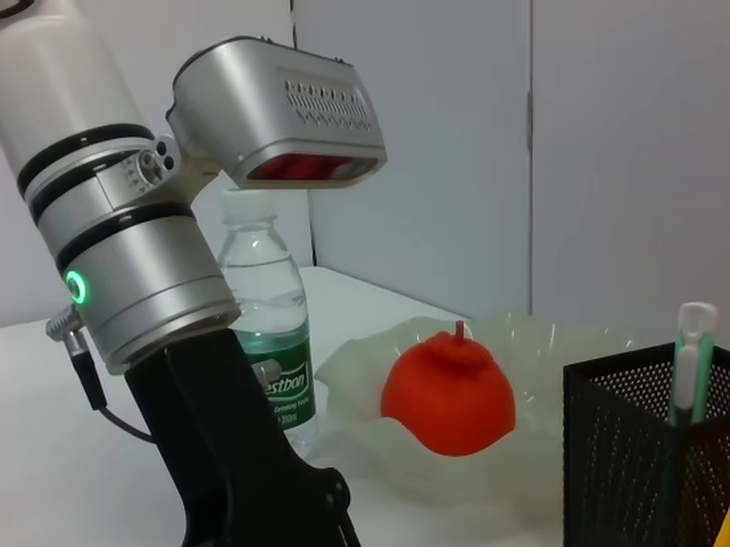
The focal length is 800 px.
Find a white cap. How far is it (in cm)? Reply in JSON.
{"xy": [245, 205], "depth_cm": 47.5}
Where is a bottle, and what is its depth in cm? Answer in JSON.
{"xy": [257, 264], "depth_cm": 48.5}
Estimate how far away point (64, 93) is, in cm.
29.5
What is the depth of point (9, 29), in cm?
29.7
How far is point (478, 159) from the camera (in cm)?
72.0
